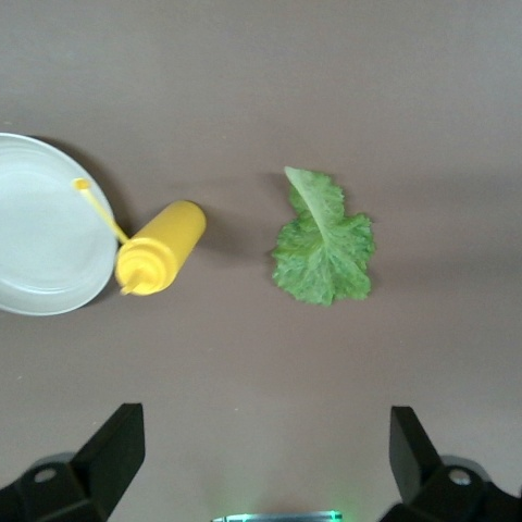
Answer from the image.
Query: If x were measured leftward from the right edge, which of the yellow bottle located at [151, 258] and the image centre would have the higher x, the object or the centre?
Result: the object
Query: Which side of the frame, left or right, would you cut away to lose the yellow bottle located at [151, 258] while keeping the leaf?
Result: left
